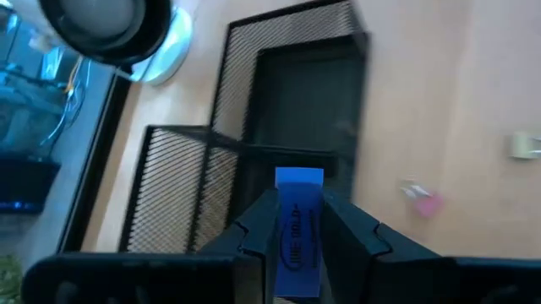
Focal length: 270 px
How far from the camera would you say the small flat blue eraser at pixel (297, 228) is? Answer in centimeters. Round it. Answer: It's 10 centimeters away.
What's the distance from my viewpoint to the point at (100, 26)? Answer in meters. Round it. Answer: The depth is 0.25 meters.
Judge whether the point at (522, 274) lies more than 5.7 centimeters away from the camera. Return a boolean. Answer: False
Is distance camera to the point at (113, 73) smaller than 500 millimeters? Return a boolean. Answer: True
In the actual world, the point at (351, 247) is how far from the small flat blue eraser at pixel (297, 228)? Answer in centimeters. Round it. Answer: They're about 3 centimeters apart.
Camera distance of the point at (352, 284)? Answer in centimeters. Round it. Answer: That's 7 centimeters.
